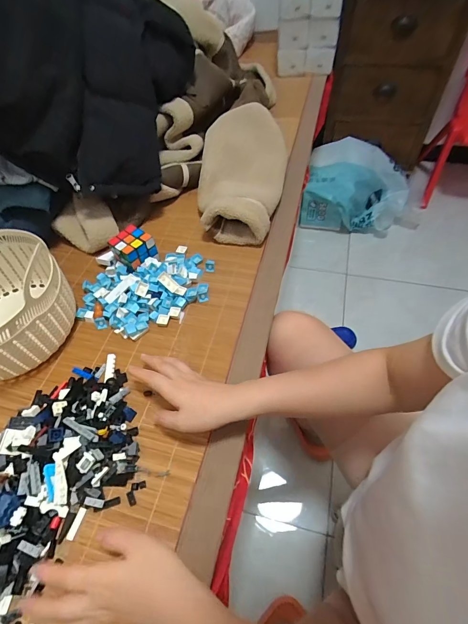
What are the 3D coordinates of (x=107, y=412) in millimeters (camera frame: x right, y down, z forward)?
(-176, 139, 459)

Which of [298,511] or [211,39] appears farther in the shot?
[211,39]

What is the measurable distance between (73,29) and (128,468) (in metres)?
0.771

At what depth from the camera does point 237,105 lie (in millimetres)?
822

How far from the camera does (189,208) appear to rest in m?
0.736

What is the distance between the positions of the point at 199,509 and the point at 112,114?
27.52 inches

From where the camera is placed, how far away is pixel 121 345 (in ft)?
1.763

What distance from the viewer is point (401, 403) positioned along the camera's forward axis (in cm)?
39.2

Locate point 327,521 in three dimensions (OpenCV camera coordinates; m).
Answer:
(0.220, 0.492, 0.779)

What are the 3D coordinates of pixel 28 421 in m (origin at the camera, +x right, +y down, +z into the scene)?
(-0.285, 0.152, 0.458)

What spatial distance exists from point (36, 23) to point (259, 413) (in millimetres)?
736

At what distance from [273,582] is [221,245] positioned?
727 mm

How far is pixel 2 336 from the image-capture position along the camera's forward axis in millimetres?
428

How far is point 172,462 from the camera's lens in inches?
16.87

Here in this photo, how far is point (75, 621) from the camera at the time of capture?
1.019 feet

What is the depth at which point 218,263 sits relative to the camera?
0.627 meters

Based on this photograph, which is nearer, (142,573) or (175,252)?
(142,573)

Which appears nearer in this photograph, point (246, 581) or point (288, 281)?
point (246, 581)

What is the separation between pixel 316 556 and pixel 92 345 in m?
0.681

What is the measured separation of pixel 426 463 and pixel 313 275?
1.014 meters

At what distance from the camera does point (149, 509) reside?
15.69 inches

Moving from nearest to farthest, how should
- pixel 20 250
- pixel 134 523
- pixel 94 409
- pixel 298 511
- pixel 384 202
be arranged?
pixel 134 523
pixel 94 409
pixel 20 250
pixel 298 511
pixel 384 202

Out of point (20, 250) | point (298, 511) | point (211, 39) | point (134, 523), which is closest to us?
point (134, 523)
